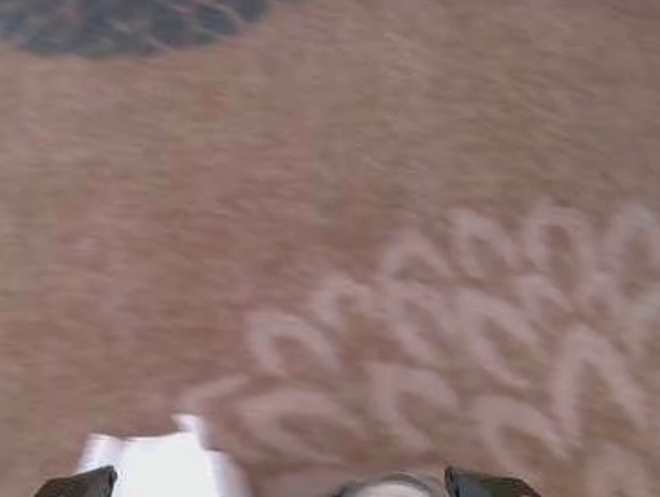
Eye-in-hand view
pixel x=595, y=218 vs the white crumpled wrapper at x=171, y=485 nearer camera - the white crumpled wrapper at x=171, y=485
pixel x=623, y=244 camera depth - 416 mm
distance from camera to pixel x=477, y=34 - 531 mm
distance camera to pixel x=68, y=198 - 440 mm
depth of pixel x=4, y=104 - 496 mm
measured depth of pixel x=468, y=40 - 527 mm
Distance (the white crumpled wrapper at x=171, y=485, pixel x=4, y=104) - 329 mm
